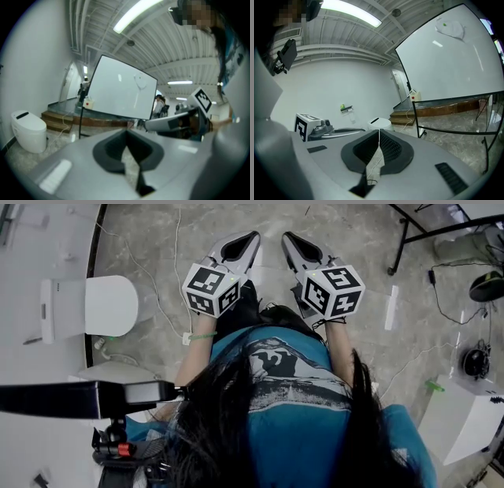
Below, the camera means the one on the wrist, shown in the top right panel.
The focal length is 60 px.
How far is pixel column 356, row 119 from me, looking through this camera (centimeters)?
144.4
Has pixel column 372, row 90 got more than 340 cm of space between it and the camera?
No
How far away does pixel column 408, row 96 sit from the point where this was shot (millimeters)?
3937
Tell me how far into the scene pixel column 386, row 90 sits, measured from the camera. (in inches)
97.7
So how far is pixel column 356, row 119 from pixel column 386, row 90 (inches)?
64.5
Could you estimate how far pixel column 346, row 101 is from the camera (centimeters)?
135.8
